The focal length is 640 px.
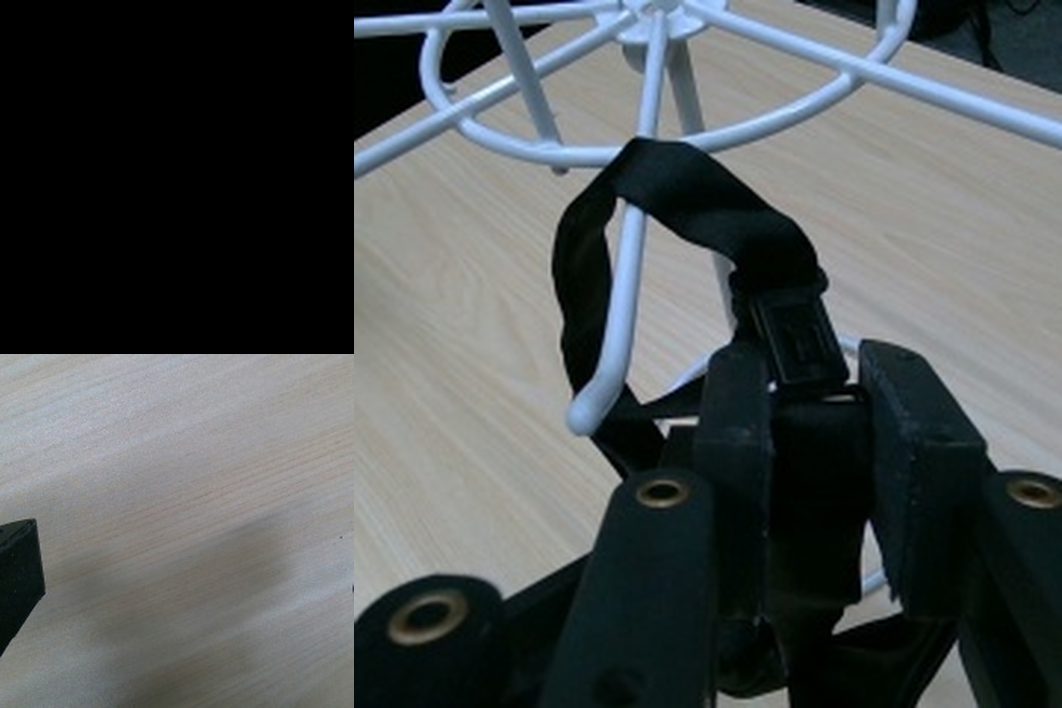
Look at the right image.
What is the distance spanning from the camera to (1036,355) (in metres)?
0.298

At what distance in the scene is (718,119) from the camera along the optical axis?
445mm

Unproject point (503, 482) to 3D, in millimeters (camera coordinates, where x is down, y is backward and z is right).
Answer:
(61, -311, -96)

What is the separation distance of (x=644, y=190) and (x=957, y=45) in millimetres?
1716

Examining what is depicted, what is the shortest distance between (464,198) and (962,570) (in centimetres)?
43.2

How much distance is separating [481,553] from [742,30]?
0.251m

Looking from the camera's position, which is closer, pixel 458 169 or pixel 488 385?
pixel 488 385

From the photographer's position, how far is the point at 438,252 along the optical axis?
0.415 m

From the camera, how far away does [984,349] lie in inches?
11.98

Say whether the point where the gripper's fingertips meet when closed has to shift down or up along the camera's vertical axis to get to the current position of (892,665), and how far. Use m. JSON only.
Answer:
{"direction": "down", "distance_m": 0.039}

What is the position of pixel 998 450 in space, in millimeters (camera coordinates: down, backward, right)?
(42, -274, 129)

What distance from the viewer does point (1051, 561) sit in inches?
2.31

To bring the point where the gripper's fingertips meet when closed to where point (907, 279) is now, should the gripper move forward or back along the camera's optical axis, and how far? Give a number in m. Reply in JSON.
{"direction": "forward", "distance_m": 0.226}

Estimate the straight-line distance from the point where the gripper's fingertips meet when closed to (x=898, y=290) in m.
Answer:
0.241

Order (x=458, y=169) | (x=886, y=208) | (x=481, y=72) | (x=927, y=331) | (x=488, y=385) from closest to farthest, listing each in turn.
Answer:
(x=927, y=331) < (x=488, y=385) < (x=886, y=208) < (x=458, y=169) < (x=481, y=72)

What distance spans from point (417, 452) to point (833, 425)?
29.3 centimetres

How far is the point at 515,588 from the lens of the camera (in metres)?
0.280

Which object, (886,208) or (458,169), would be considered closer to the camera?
(886,208)

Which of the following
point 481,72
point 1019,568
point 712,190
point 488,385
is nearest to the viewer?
point 1019,568

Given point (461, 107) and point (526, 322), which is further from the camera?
point (526, 322)

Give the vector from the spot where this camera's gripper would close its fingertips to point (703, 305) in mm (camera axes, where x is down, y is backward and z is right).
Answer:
(-33, -240, -19)

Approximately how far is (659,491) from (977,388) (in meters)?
0.257

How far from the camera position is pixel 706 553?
2.46 inches

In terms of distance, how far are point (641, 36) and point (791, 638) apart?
113 mm

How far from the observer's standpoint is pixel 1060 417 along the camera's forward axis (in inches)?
10.95

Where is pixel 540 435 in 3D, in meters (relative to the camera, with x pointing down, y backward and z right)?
(0.040, -0.322, -0.081)

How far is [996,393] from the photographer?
11.42 inches
